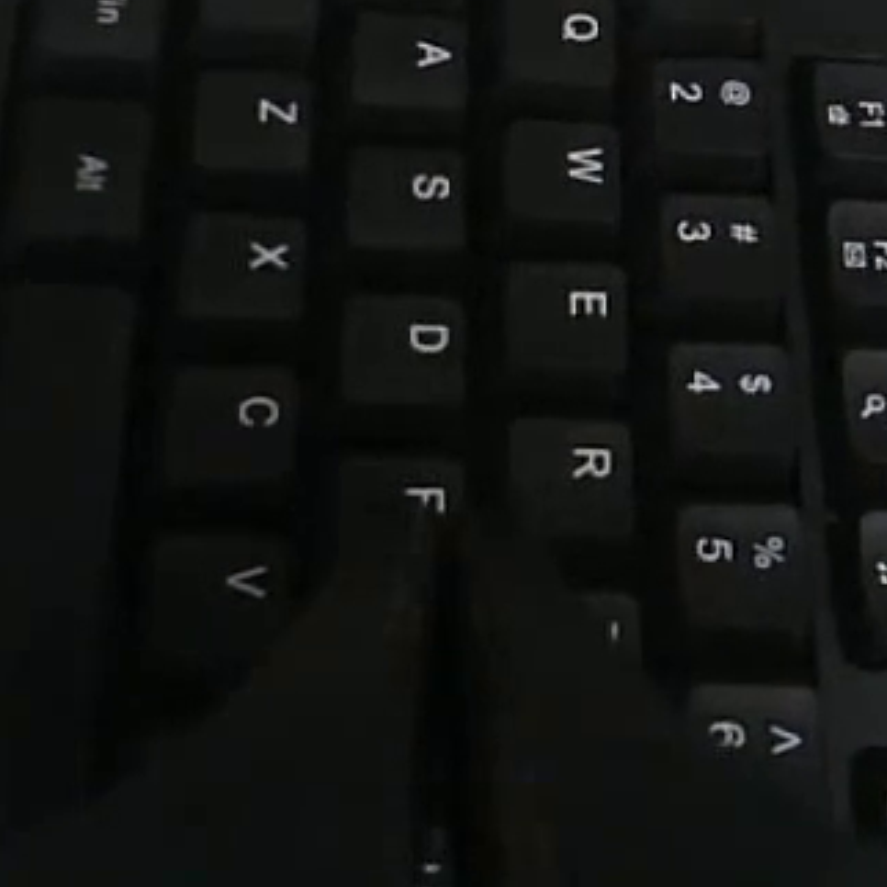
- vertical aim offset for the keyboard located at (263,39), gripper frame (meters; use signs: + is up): +0.043
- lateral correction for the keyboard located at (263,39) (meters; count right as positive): -0.021
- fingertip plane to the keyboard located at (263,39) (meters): 0.068
